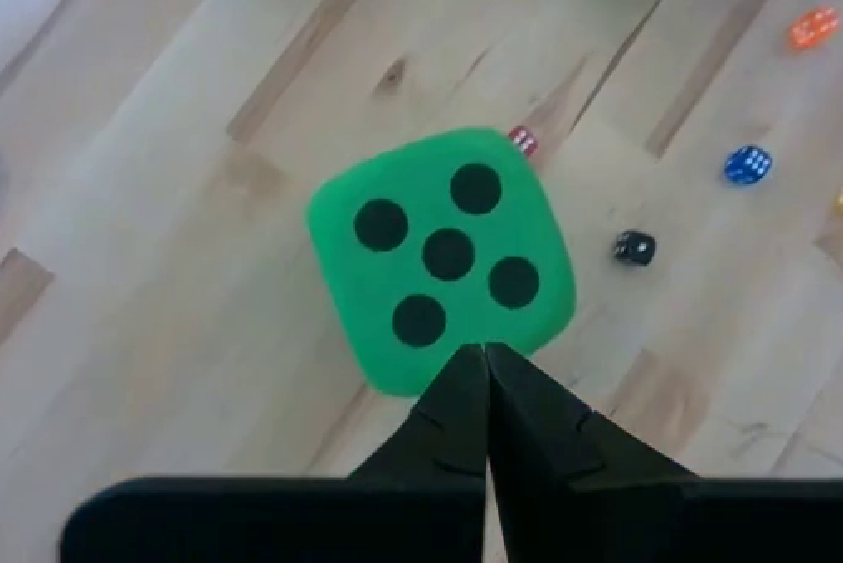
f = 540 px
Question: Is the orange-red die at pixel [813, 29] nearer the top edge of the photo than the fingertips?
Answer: yes

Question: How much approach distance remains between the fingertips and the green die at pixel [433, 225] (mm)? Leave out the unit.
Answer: 70

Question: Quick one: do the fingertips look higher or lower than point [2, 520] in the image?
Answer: higher

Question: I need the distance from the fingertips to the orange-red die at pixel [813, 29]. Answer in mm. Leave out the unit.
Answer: 269

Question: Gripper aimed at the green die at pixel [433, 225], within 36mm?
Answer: yes

